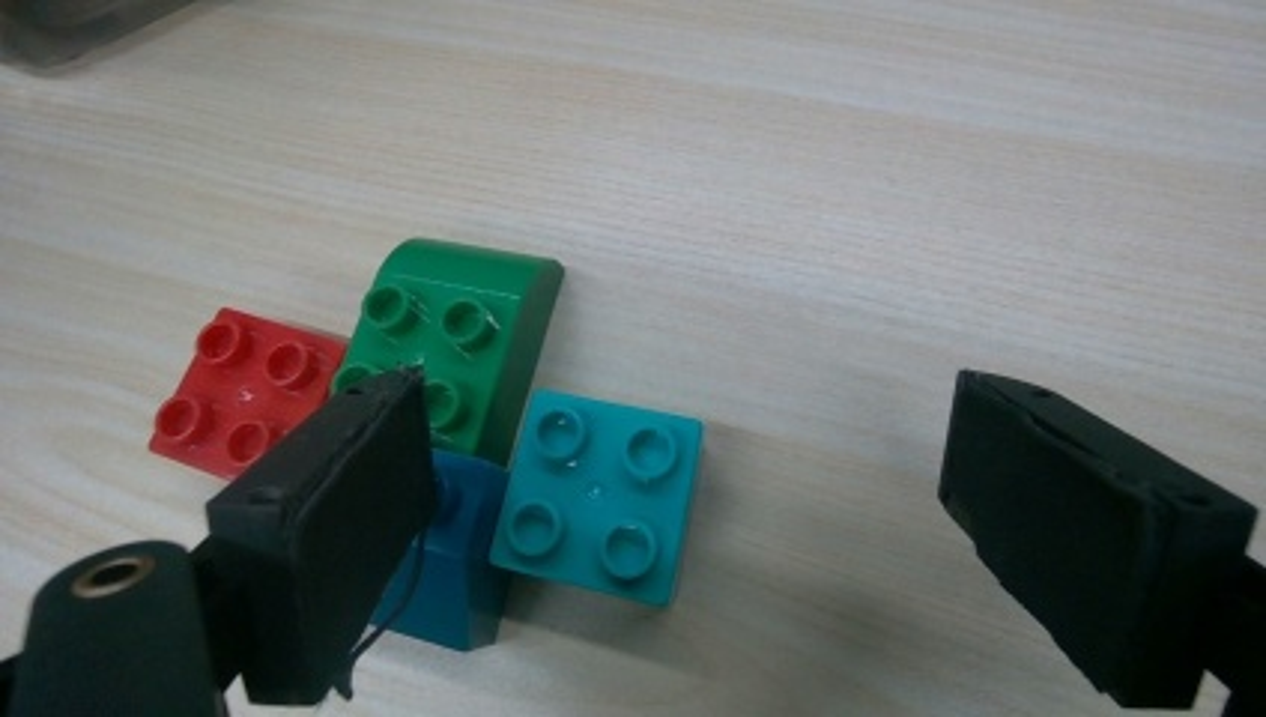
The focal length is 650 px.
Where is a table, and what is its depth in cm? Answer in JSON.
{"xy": [900, 195], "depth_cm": 14.4}
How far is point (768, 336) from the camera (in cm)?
13.8
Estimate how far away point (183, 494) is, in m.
0.143
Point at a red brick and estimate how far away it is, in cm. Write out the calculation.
Position in the image: (240, 392)
Edge pixels: (213, 474), (275, 325)
Apparent size = √((275 - 213)² + (474 - 325)²) = 161 px
Real size ≈ 3.1 cm
Distance = focal length · real size / apparent size = 650 · 3.1 / 161 = 12.5 cm
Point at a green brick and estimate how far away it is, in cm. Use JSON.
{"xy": [455, 351], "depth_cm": 12.3}
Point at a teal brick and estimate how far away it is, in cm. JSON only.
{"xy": [607, 497], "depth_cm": 11.1}
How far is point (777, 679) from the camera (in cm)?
11.7
